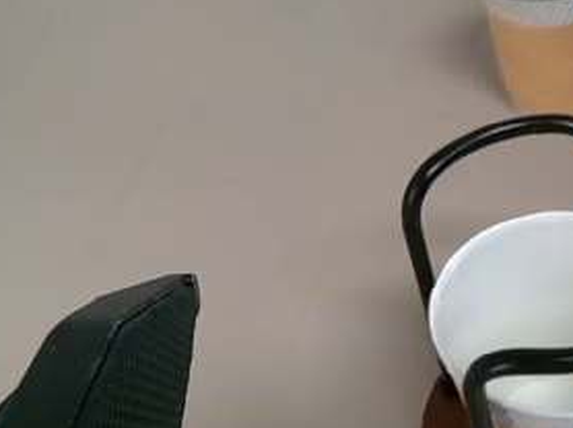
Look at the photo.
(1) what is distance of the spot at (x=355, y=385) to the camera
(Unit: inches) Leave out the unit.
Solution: 12.9
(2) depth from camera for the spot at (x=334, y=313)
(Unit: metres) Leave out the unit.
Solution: 0.353
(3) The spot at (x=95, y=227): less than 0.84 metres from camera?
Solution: Yes.
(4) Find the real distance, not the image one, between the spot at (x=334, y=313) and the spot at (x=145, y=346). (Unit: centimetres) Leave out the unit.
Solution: 27.1
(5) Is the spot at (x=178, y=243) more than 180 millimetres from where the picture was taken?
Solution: Yes.
